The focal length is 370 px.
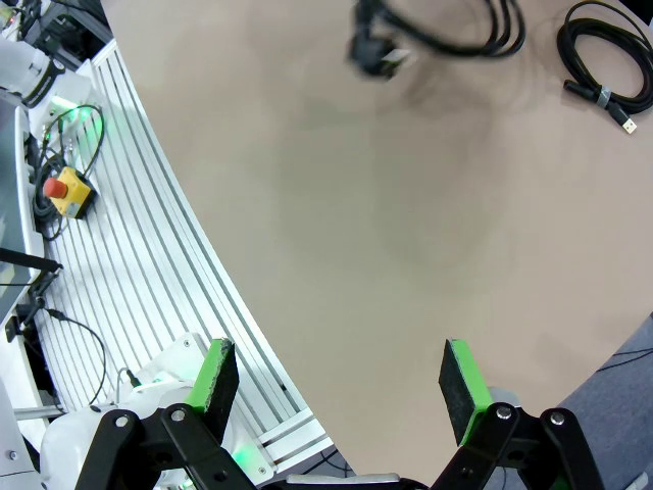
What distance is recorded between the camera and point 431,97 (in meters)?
0.332

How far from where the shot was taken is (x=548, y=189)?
0.944ft

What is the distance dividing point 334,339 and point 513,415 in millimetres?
243

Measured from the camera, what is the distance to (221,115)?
1.304 ft

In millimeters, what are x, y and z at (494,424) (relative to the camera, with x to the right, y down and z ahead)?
(43, 44, 82)

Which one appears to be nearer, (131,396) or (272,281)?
(272,281)

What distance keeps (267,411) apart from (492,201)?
0.394 metres

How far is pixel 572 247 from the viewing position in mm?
274

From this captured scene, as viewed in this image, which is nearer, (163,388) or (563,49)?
(563,49)

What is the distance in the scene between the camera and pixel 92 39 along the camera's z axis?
5.695 ft

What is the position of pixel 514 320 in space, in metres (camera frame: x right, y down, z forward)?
(0.157, 0.056, 0.280)

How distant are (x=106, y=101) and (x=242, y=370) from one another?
682mm

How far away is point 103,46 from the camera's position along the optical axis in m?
1.743

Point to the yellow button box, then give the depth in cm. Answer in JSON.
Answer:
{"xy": [64, 195], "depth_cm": 59.0}

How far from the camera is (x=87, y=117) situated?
70.7cm

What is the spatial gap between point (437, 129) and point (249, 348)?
1.224 ft

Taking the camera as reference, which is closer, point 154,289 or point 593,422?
point 154,289

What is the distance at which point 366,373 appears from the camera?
307mm
